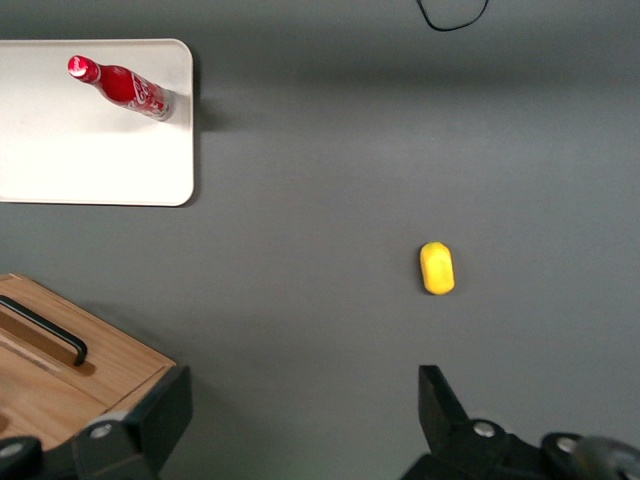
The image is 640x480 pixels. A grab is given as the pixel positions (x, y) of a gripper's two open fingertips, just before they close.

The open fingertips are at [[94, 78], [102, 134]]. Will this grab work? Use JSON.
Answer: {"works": false, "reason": "finger_hits_object"}

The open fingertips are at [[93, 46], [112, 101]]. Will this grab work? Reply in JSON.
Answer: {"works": true}

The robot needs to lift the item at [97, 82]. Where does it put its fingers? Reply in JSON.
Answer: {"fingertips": [[95, 97], [110, 61]]}

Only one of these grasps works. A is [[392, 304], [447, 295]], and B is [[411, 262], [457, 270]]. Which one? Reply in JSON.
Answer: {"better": "B", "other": "slips"}

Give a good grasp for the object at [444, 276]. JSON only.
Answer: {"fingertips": [[414, 270], [454, 263]]}

